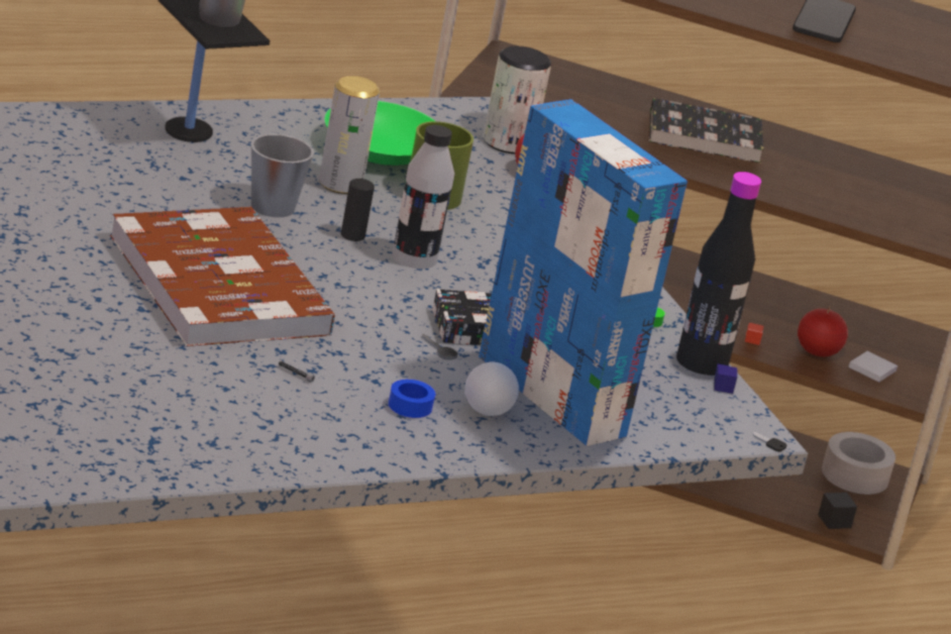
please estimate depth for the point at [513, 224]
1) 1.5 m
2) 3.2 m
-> 2) 3.2 m
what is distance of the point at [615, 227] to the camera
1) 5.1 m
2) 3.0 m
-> 2) 3.0 m
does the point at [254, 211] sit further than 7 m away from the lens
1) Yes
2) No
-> 2) No
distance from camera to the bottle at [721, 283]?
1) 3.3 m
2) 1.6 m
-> 1) 3.3 m
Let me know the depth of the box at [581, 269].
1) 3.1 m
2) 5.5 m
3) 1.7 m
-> 1) 3.1 m
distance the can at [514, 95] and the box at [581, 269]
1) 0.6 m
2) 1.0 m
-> 1) 0.6 m
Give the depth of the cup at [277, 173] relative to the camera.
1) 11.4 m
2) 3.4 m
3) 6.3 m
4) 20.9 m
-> 2) 3.4 m
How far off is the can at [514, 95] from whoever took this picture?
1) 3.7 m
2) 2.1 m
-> 1) 3.7 m
